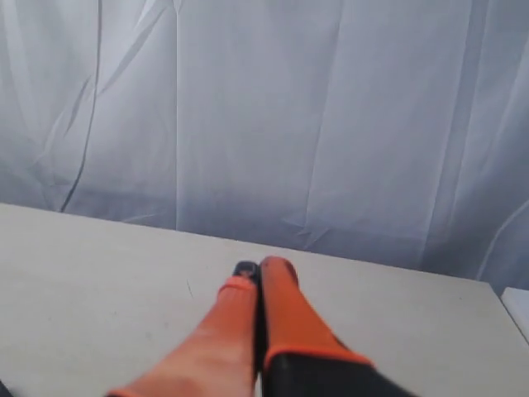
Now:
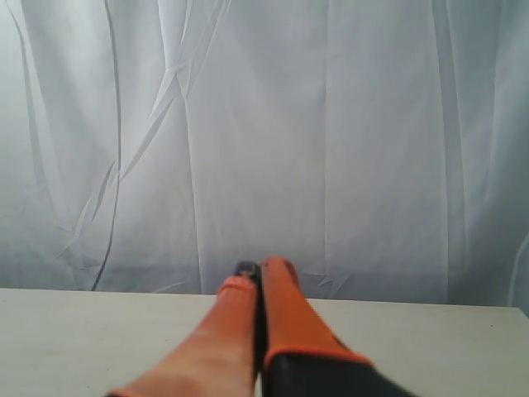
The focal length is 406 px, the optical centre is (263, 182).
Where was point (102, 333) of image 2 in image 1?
[66, 260]
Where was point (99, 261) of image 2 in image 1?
[70, 181]
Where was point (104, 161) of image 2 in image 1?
[80, 74]
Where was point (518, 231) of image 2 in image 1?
[506, 210]
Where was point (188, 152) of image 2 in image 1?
[175, 78]
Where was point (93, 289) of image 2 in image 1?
[64, 208]
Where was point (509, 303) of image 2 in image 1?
[479, 275]
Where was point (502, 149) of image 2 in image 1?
[513, 124]
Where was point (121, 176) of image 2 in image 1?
[99, 94]
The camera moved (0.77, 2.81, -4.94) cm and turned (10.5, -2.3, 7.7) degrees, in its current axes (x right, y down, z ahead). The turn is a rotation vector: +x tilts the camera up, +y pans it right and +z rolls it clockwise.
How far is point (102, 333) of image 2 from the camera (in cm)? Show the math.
In image 1: (66, 260)
Lens distortion: small
Without the rotation = (66, 260) rotated by (-10.5, 2.3, -7.7) degrees = (92, 365)
Shift in y = 365 - 333 = 32 px
Pixels from centre = 365 - 182 = 183 px
Depth = (focal length * move down - pixels from centre * move ahead) / shift = (406 * 2.81 - 183 * (-4.94)) / 32 = (1140.86 - (-904.02)) / 32 = 2044.88 / 32 = 63.9 cm
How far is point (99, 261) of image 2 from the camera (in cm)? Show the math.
In image 1: (70, 181)
Lens distortion: small
Without the rotation = (70, 181) rotated by (-10.5, 2.3, -7.7) degrees = (92, 280)
Shift in y = 280 - 261 = 19 px
Pixels from centre = 280 - 182 = 98 px
Depth = (focal length * move down - pixels from centre * move ahead) / shift = (406 * 2.81 - 98 * (-4.94)) / 19 = (1140.86 - (-484.12)) / 19 = 1624.98 / 19 = 85.5 cm
